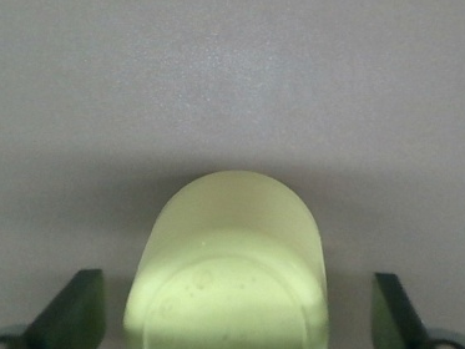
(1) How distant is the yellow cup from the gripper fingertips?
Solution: 3.7 cm
